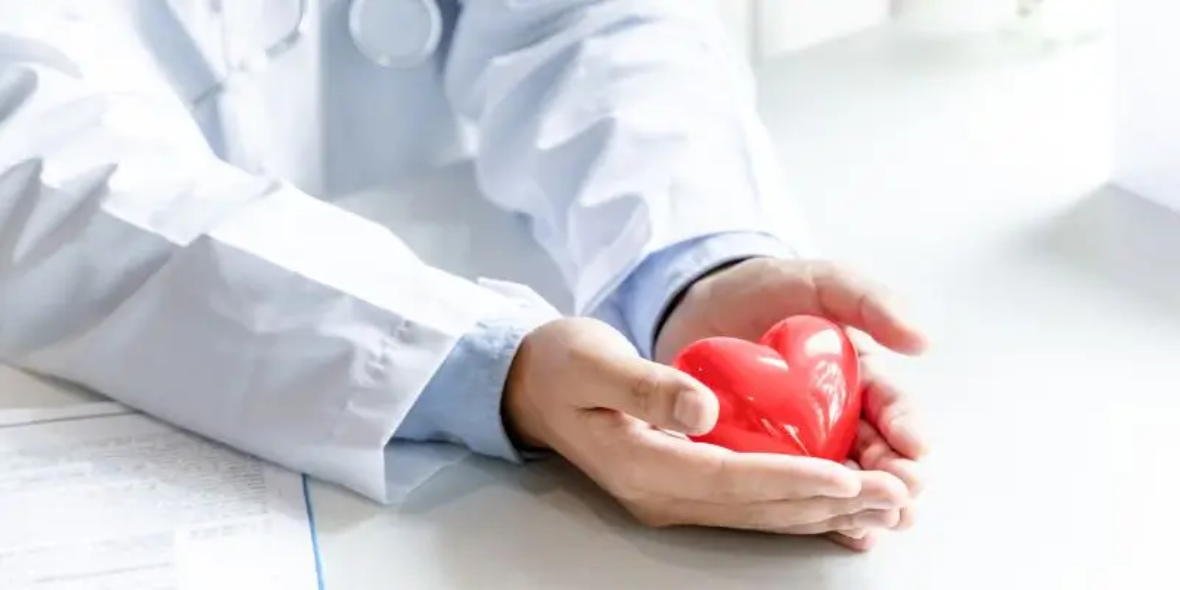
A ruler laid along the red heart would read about 83 mm.
